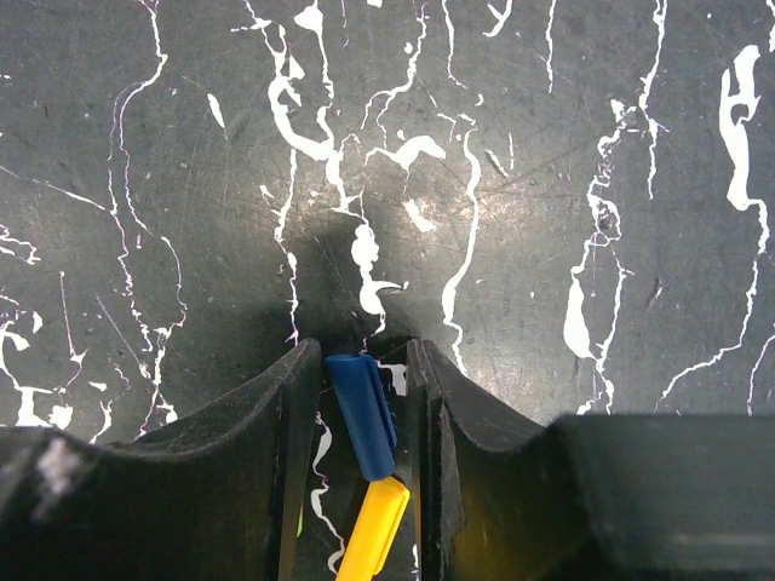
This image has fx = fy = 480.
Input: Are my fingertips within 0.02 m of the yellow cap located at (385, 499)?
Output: No
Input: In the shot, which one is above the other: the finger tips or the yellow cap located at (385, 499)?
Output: The finger tips appear above the yellow cap located at (385, 499) in the shot.
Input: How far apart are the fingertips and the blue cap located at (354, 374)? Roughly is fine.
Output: The blue cap located at (354, 374) is 0.01 m away.
